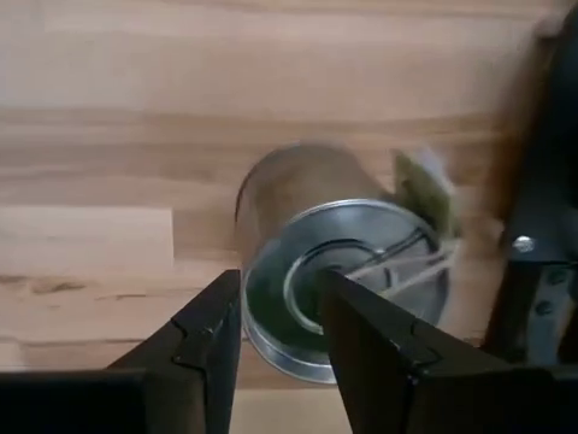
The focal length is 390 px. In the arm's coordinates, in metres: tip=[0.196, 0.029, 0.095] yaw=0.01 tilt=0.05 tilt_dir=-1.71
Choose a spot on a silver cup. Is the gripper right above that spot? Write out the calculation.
Silver cup: pixel (338, 227)
Spot straight below the gripper: (282, 247)
Offset right in the image ≈ 0.019 m
Offset up in the image ≈ 0.007 m
Image right, in the arm's axes = (cos(yaw), sin(yaw)) = (cos(0.01), sin(0.01)) = (1.000, 0.010)
Image up, in the arm's axes = (-sin(yaw), cos(yaw)) = (-0.010, 1.000)
Move = offset right × image right + offset up × image up = 0.019 × (1.000, 0.010) + 0.007 × (-0.010, 1.000) = (0.019, 0.007) m
Target = tip + move = (0.196, 0.029) + (0.019, 0.007) = (0.215, 0.036) m
Length of the move = √(0.019² + 0.007²) = 0.02025 m
Lined up (within 0.02 m)? 0.02025 ≥ 0.02, so no
